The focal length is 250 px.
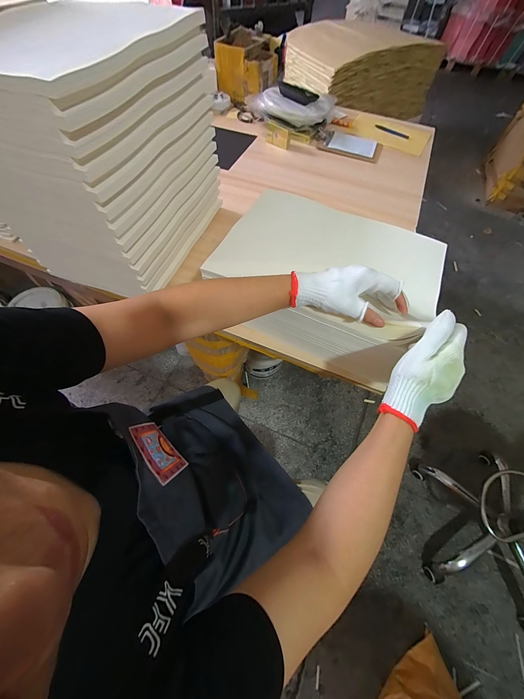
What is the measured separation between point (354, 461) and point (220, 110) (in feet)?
4.205

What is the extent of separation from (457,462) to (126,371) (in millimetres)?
1658

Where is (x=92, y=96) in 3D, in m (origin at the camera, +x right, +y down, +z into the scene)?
(-0.200, -0.297, 0.297)

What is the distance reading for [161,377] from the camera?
1.324 meters

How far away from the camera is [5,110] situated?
0.286 m

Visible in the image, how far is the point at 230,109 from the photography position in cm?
98.9

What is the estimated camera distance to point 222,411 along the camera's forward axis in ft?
2.416

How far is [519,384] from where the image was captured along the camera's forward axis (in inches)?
53.60

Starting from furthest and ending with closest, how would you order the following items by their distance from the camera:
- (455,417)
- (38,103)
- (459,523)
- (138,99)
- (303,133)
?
(455,417)
(459,523)
(303,133)
(138,99)
(38,103)

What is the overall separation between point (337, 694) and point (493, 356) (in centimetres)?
164.1

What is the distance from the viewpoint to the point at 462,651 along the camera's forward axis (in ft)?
2.928

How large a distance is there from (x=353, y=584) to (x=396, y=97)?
2705 mm

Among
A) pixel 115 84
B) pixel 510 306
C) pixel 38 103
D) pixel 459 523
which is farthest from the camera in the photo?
pixel 510 306

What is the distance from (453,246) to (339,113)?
4.512ft

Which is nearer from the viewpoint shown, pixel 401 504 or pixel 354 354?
pixel 354 354

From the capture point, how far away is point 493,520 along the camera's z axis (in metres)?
0.954

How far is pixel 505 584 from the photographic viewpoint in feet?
3.159

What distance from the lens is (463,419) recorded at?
4.120 ft

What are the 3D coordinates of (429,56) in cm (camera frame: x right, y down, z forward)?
(114.4, -199.7, 172.2)

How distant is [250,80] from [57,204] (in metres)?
1.008

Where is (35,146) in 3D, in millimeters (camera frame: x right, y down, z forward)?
(-278, -249, 310)

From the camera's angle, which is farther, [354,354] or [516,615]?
[516,615]

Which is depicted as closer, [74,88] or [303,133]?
[74,88]
